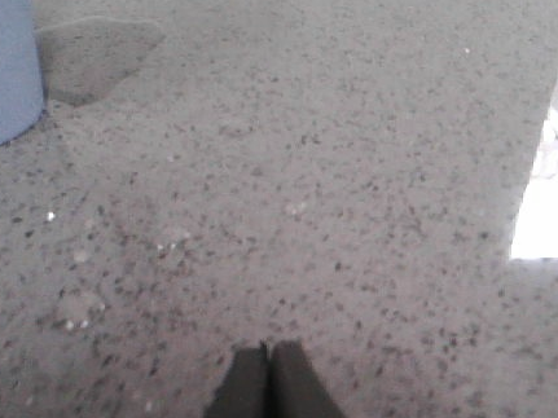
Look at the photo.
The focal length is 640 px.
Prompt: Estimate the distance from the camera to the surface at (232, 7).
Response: 323 mm

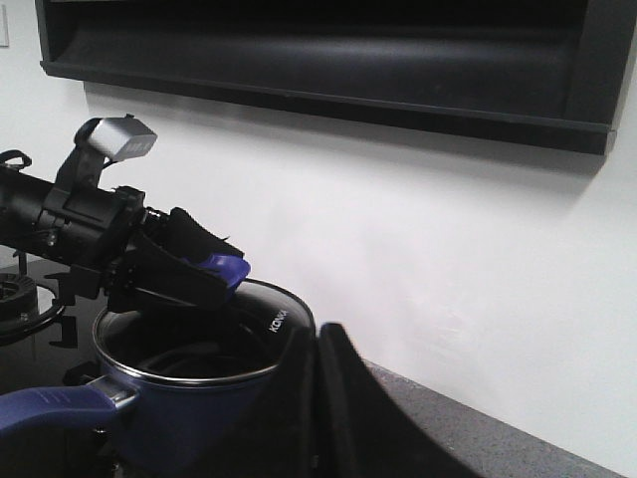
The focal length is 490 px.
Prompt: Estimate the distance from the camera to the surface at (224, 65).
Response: 638 mm

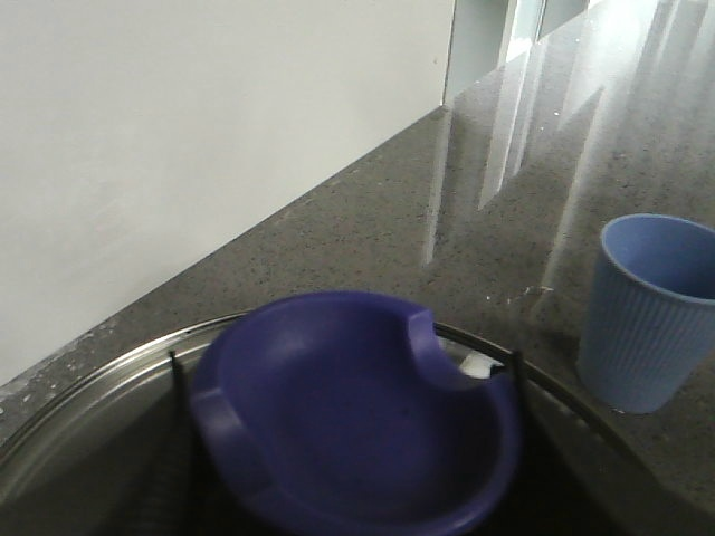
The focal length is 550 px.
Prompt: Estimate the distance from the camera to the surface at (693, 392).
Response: 361 mm

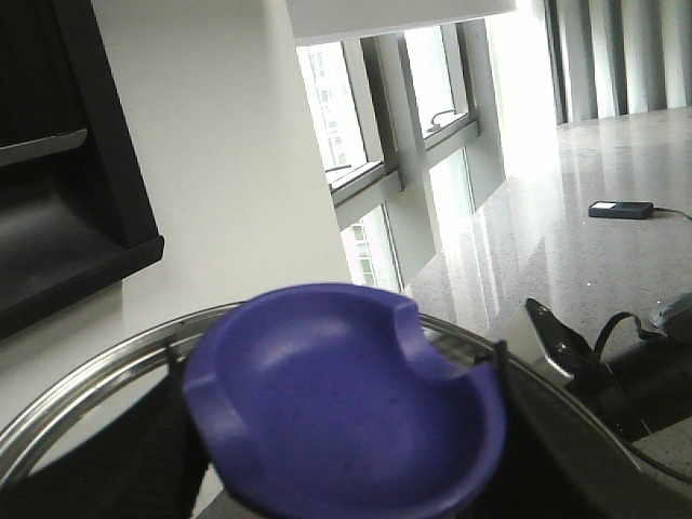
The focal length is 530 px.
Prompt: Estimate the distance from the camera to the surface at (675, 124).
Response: 1830 mm

